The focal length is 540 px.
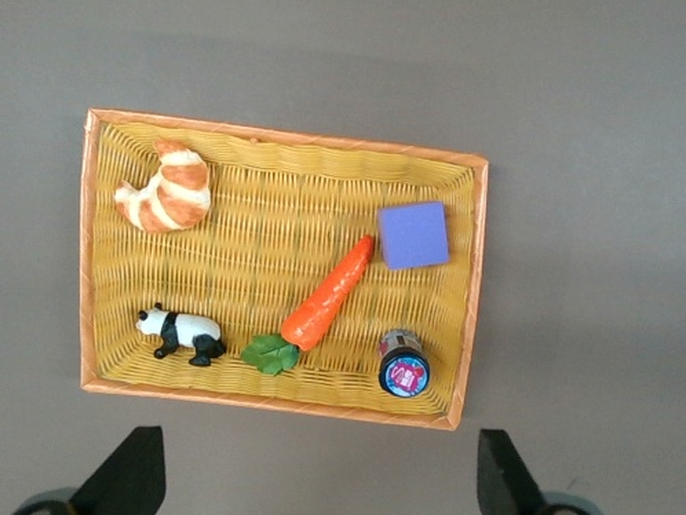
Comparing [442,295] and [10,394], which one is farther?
[10,394]

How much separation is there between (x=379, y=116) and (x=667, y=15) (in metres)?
0.329

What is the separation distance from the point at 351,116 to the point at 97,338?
13.94 inches

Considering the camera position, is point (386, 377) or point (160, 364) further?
point (160, 364)

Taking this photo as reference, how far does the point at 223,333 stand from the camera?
0.601 metres

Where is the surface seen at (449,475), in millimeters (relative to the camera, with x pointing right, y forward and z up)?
(126, 625, -258)

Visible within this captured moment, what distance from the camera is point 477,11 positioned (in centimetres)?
56.3

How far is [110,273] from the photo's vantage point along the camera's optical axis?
1.844ft

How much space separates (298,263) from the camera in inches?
23.32

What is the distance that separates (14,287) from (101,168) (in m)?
0.186

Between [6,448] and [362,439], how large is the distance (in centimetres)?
41.3

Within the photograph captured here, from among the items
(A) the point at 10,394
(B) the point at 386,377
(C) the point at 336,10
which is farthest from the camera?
(A) the point at 10,394

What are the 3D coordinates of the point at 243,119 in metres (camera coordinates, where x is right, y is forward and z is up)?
(-0.107, 0.577, 0.149)

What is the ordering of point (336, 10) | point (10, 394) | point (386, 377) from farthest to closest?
point (10, 394) > point (336, 10) > point (386, 377)

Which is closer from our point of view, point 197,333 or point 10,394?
point 197,333

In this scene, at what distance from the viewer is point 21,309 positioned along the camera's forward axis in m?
0.601

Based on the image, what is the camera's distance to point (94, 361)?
1.808ft

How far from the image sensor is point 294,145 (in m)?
0.525

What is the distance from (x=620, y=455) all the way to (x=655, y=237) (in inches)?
10.25

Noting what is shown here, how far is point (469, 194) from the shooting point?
536mm

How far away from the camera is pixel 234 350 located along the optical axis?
0.603m

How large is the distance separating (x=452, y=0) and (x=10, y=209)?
529 mm

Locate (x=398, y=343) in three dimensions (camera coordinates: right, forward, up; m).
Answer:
(0.058, 0.551, -0.089)
